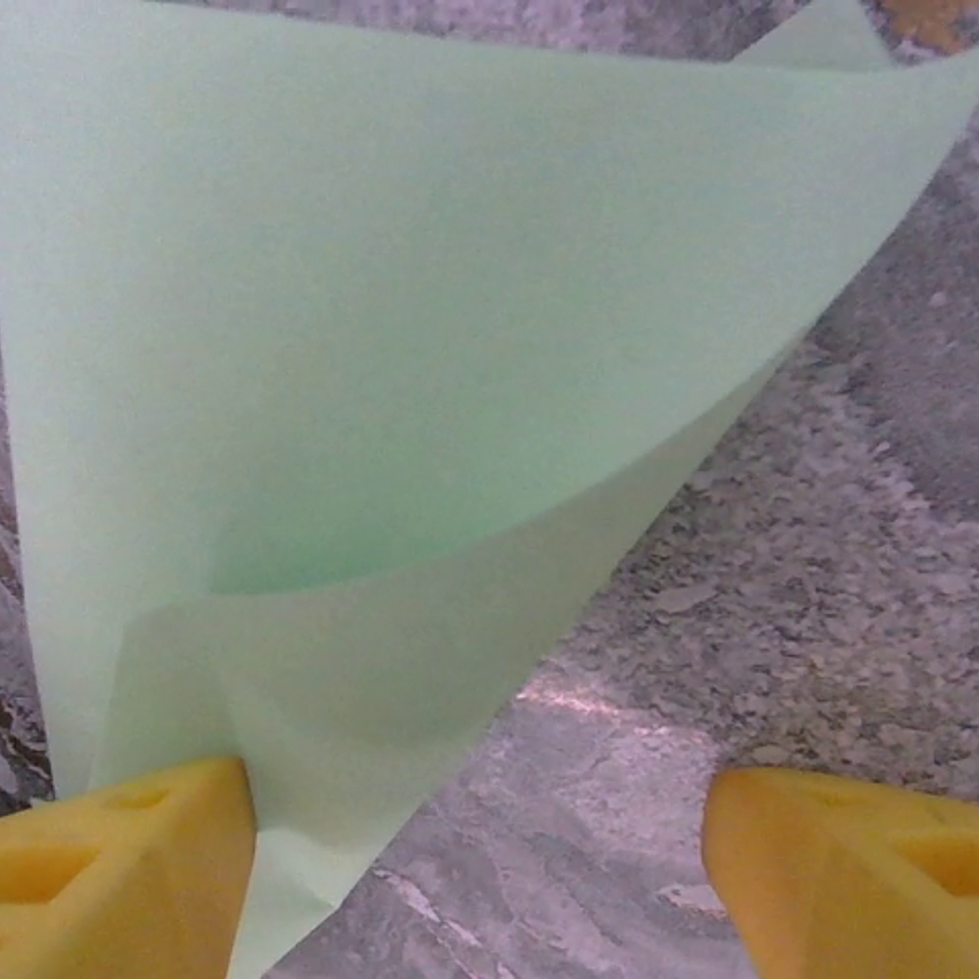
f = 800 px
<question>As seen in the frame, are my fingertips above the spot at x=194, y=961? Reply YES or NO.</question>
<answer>YES</answer>
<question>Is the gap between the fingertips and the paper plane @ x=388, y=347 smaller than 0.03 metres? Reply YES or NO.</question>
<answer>NO</answer>
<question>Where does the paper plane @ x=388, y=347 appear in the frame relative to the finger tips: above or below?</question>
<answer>above</answer>
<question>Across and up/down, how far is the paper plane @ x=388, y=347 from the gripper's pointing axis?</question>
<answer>left 0.011 metres and up 0.051 metres</answer>
